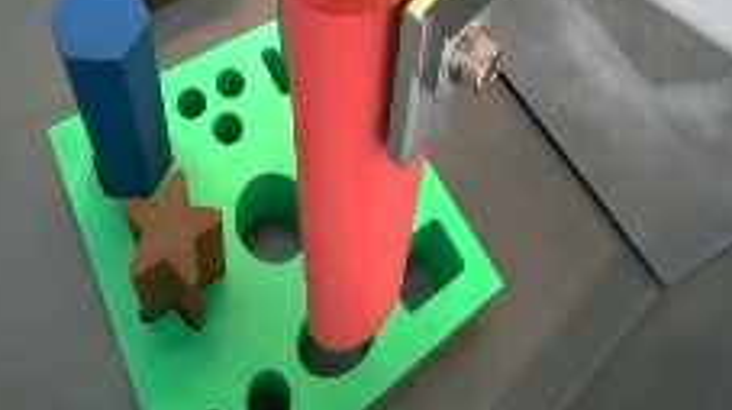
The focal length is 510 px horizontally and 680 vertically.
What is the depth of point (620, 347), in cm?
38.3
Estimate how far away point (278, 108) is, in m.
0.38
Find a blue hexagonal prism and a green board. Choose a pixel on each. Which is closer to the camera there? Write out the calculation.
Blue hexagonal prism: pixel (101, 27), depth ≈ 25.9 cm
Green board: pixel (237, 408), depth ≈ 29.1 cm
Depths: 25.9 < 29.1
Closer: blue hexagonal prism
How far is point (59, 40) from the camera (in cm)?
25.2
